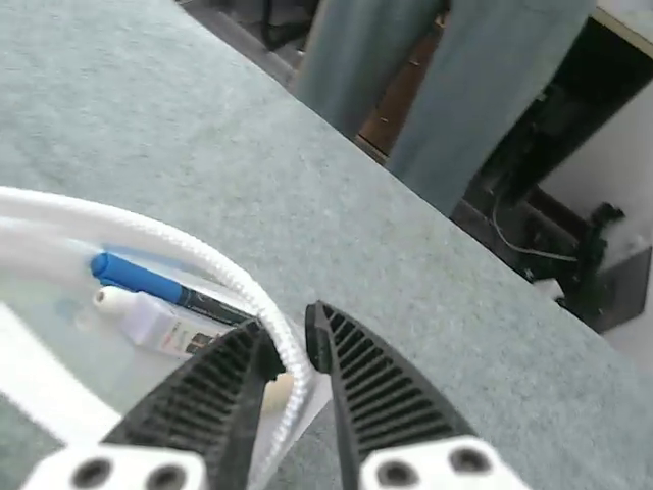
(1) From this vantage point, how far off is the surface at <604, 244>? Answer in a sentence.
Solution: The surface at <604, 244> has a depth from the camera of 158.3 centimeters.
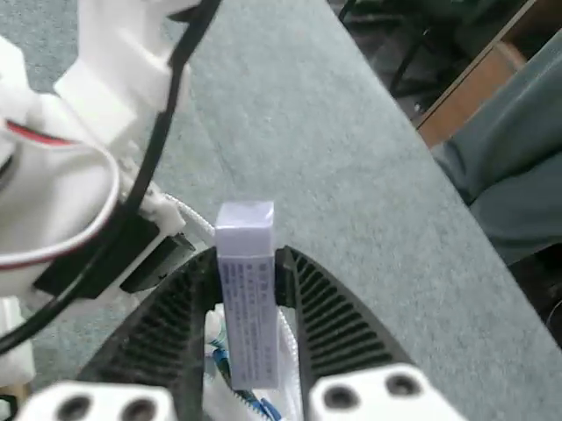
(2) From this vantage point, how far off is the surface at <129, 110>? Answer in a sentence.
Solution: The surface at <129, 110> has a depth from the camera of 14.1 centimeters.
